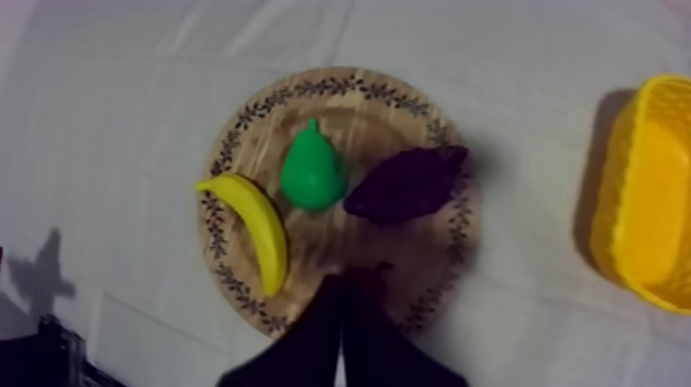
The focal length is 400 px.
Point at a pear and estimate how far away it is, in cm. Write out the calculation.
Pixel: (313, 169)
Edges: (292, 144), (331, 205)
Span in pixels = sqrt((331 - 292)^2 + (205 - 144)^2) = 72 px
Real span: about 7.3 cm
Distance from the camera = focal length * real span / span in pixels = 400 * 7.3 / 72 = 40.6 cm
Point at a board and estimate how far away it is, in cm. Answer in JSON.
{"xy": [339, 98], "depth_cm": 42.5}
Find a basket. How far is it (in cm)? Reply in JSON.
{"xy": [648, 221], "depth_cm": 36.6}
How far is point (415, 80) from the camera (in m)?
0.42
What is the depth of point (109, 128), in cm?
48.5
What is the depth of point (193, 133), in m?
0.46
